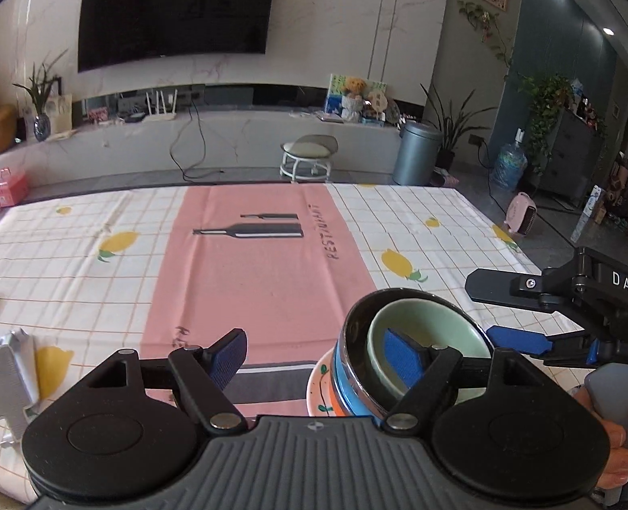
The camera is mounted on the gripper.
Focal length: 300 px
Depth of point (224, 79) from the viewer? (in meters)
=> 1.572 meters
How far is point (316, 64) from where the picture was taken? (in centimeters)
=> 162.4 centimeters
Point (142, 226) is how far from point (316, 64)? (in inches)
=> 65.9 inches
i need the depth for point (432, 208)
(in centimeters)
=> 64.3 centimeters
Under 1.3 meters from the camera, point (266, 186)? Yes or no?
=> yes
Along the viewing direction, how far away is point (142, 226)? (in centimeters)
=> 44.6 centimeters
